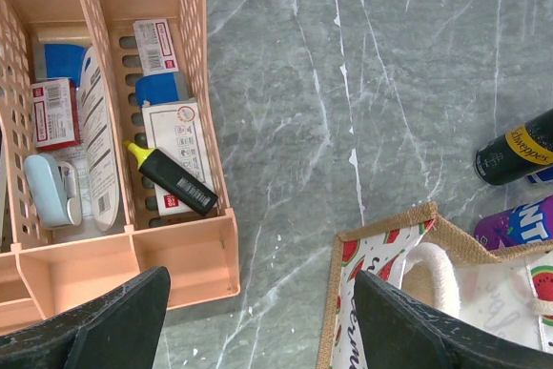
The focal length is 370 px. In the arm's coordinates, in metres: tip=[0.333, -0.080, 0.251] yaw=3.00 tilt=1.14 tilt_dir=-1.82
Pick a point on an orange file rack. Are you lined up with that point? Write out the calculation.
Orange file rack: pixel (198, 252)
Spot straight below the gripper: (215, 309)
Gap right in the image ≈ -0.019 m
Gap up in the image ≈ 0.056 m
Image right, in the arm's axes = (cos(yaw), sin(yaw)) = (cos(3.00), sin(3.00)) = (-0.990, 0.141)
Image up, in the arm's axes = (-sin(yaw), cos(yaw)) = (-0.141, -0.990)
Move = gap right × image right + gap up × image up = -0.019 × (-0.990, 0.141) + 0.056 × (-0.141, -0.990) = (0.011, -0.058) m
Target = tip + move = (0.333, -0.080) + (0.011, -0.058) = (0.344, -0.138) m
Length of the move = √(0.011² + (-0.058)²) = 0.059 m
Lined up (within 0.02 m)? 0.059 ≥ 0.02, so no
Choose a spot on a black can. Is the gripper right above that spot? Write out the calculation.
Black can: pixel (522, 147)
Spot straight below the gripper: (215, 309)
Gap right in the image ≈ 0.322 m
Gap up in the image ≈ 0.172 m
Image right, in the arm's axes = (cos(yaw), sin(yaw)) = (cos(3.00), sin(3.00)) = (-0.990, 0.141)
Image up, in the arm's axes = (-sin(yaw), cos(yaw)) = (-0.141, -0.990)
Move = gap right × image right + gap up × image up = 0.322 × (-0.990, 0.141) + 0.172 × (-0.141, -0.990) = (-0.343, -0.125) m
Target = tip + move = (0.333, -0.080) + (-0.343, -0.125) = (-0.010, -0.205) m
Length of the move = √((-0.343)² + (-0.125)²) = 0.365 m
Lined up (within 0.02 m)? 0.365 ≥ 0.02, so no
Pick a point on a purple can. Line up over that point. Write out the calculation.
Purple can: pixel (532, 223)
Spot straight below the gripper: (215, 309)
Gap right in the image ≈ 0.306 m
Gap up in the image ≈ 0.082 m
Image right, in the arm's axes = (cos(yaw), sin(yaw)) = (cos(3.00), sin(3.00)) = (-0.990, 0.141)
Image up, in the arm's axes = (-sin(yaw), cos(yaw)) = (-0.141, -0.990)
Move = gap right × image right + gap up × image up = 0.306 × (-0.990, 0.141) + 0.082 × (-0.141, -0.990) = (-0.315, -0.038) m
Target = tip + move = (0.333, -0.080) + (-0.315, -0.038) = (0.018, -0.118) m
Length of the move = √((-0.315)² + (-0.038)²) = 0.317 m
Lined up before moving (within 0.02 m)? 0.317 ≥ 0.02, so no
